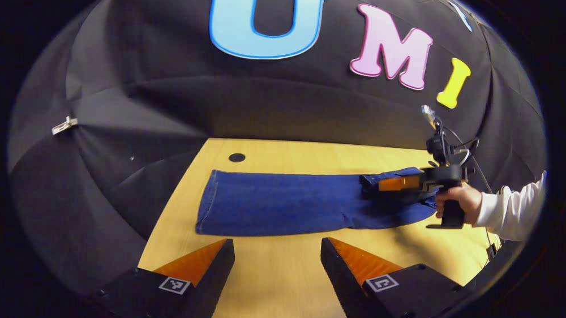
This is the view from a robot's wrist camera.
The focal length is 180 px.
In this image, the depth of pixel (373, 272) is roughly 0.081 metres.
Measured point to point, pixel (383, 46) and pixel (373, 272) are 0.586 metres apart.
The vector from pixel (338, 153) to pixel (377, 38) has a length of 0.461 metres.
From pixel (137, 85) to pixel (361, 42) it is 0.673 metres.
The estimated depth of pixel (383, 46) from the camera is 0.368 metres.
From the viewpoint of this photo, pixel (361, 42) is 0.368 metres away.
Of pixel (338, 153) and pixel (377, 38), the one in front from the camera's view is pixel (377, 38).
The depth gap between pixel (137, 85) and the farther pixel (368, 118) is 0.193 metres.
